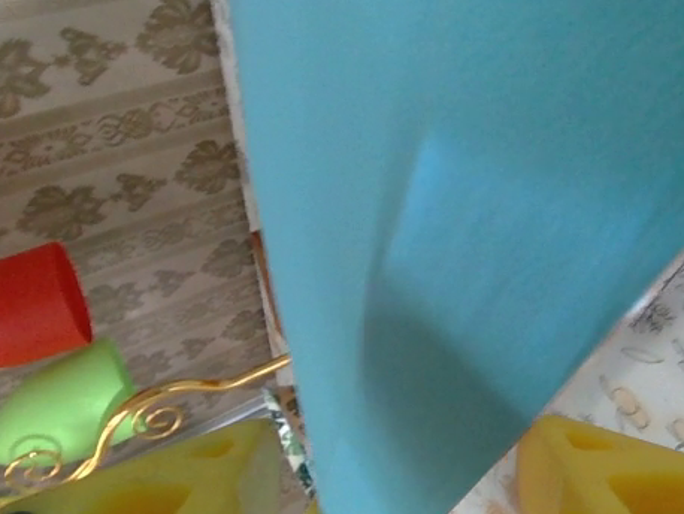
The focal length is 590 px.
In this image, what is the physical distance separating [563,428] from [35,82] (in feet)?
1.521

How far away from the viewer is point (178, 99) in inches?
19.72

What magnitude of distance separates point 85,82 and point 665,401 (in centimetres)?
44.8

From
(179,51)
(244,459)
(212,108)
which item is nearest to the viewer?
(244,459)

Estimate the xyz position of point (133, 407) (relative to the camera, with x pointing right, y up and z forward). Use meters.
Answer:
(-0.149, -0.107, 0.439)

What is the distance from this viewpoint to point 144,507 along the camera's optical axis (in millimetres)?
76

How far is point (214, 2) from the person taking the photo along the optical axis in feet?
1.404

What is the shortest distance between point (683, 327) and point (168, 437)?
33.83 inches

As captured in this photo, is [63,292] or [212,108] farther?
[212,108]

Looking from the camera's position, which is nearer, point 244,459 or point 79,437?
point 244,459

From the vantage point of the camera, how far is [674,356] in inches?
5.83

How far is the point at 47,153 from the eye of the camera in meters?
0.483

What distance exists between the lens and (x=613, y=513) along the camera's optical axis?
0.204 feet

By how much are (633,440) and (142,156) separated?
511 mm

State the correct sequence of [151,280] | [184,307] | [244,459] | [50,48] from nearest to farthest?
1. [244,459]
2. [50,48]
3. [151,280]
4. [184,307]

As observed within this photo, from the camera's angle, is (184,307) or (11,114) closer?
(11,114)

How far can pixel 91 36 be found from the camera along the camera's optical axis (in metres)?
0.431

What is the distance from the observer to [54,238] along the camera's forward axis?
0.548m

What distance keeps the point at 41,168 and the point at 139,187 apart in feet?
0.277

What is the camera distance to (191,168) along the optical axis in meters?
0.562

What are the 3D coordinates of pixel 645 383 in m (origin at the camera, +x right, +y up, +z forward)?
(0.087, -0.036, 0.162)

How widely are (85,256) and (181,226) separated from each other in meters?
0.092

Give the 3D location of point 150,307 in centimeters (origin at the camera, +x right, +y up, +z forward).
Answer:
(-21.3, -5.5, 67.7)
